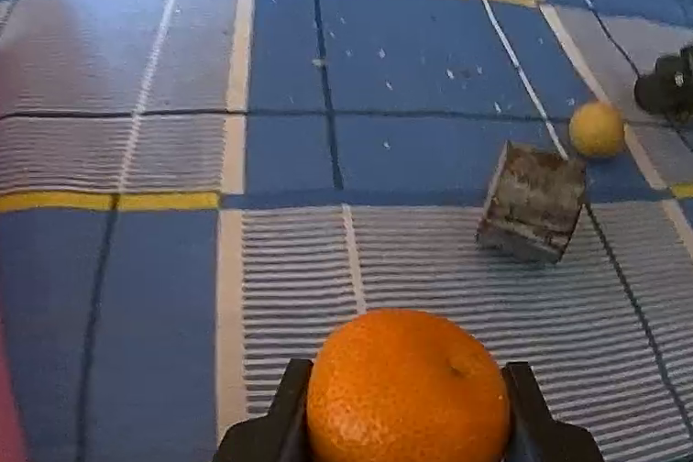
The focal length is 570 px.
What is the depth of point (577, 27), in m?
0.304
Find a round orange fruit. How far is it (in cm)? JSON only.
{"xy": [408, 397], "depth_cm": 9.2}
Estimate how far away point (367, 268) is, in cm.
17.3
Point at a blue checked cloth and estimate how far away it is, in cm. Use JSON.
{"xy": [260, 94], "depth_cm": 21.9}
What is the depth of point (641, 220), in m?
0.209
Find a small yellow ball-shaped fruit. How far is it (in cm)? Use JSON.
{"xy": [596, 128], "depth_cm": 21.8}
